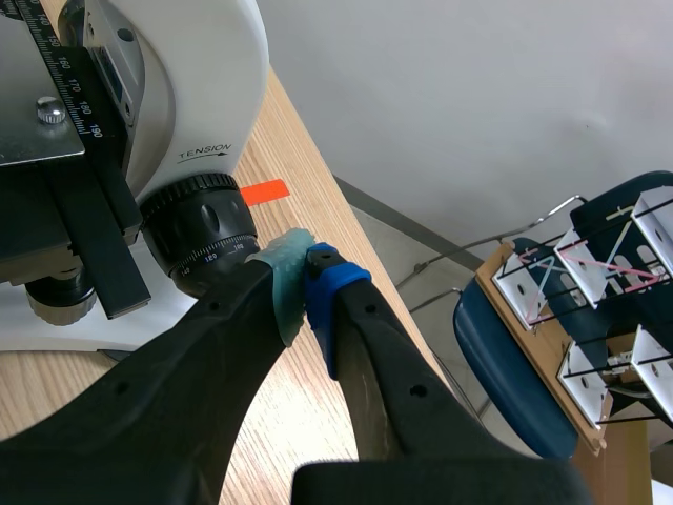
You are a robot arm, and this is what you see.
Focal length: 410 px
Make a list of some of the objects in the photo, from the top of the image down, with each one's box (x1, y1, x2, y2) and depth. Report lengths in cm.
- white microscope: [0, 0, 269, 356], 16.5 cm
- wooden board: [0, 72, 443, 504], 34.0 cm
- blue chair: [570, 171, 673, 352], 105.4 cm
- orange tape strip: [241, 179, 289, 206], 41.8 cm
- wooden board: [476, 244, 612, 454], 101.9 cm
- blue chair: [453, 279, 577, 459], 94.7 cm

